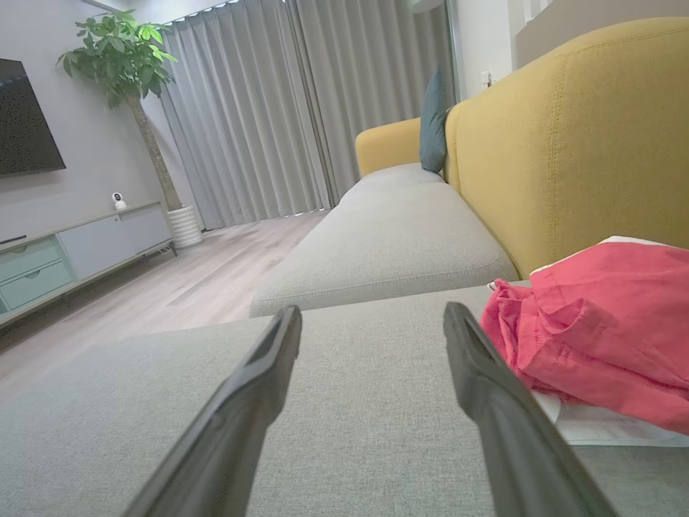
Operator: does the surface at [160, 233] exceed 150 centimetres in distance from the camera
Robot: Yes.
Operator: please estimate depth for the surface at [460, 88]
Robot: Roughly 336.4 centimetres.
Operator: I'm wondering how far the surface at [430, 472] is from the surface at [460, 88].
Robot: Roughly 373.7 centimetres.
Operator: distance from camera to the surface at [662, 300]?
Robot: Roughly 21.1 centimetres.
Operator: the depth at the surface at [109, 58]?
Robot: Roughly 299.0 centimetres.
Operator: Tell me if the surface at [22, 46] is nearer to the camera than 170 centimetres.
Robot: No.
